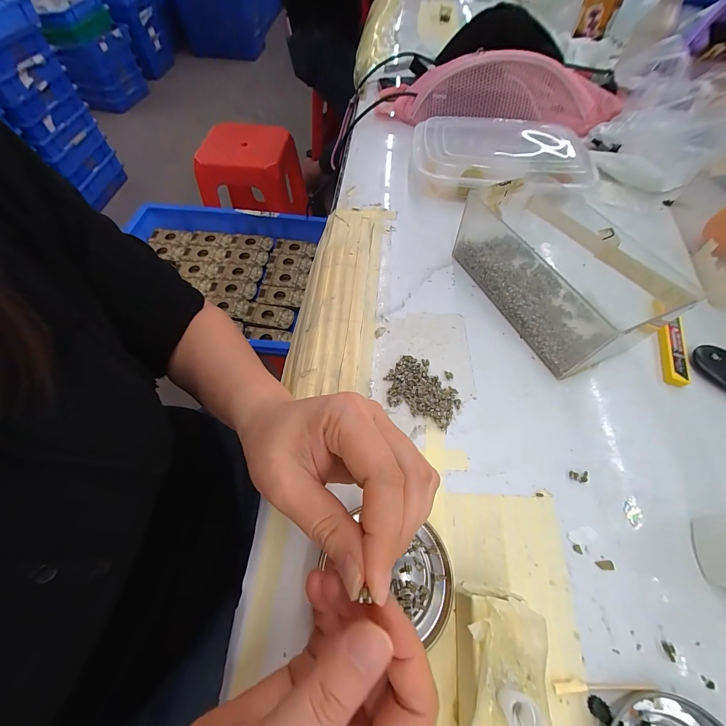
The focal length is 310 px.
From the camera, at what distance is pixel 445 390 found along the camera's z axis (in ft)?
0.849

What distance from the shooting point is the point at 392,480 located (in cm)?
12.9

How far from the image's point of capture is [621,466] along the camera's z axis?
0.232m

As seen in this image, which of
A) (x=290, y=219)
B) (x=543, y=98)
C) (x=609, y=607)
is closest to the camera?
(x=609, y=607)

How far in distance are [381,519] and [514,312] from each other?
0.790 ft

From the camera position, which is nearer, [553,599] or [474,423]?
[553,599]

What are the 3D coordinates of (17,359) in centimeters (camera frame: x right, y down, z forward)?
(-14.7, -0.1, 13.2)

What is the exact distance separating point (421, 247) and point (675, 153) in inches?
12.56

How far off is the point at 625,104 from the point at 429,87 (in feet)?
0.862

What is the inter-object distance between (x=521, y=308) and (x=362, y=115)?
0.427 m

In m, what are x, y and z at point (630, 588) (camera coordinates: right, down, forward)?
(0.168, 0.141, 0.195)

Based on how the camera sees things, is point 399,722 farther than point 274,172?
No

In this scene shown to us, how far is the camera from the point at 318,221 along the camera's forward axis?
2.359ft

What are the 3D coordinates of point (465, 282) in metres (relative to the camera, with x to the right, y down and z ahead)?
(0.108, -0.084, 0.325)

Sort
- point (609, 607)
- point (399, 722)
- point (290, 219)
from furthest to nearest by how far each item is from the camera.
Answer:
point (290, 219) > point (609, 607) > point (399, 722)

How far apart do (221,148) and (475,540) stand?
1.275 metres

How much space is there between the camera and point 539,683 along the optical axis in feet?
0.480

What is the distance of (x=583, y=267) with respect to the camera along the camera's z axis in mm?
346

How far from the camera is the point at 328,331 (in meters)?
0.281

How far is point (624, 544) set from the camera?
207mm

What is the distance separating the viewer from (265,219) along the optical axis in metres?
0.740

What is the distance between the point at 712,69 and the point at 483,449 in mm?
466

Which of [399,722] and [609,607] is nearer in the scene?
[399,722]
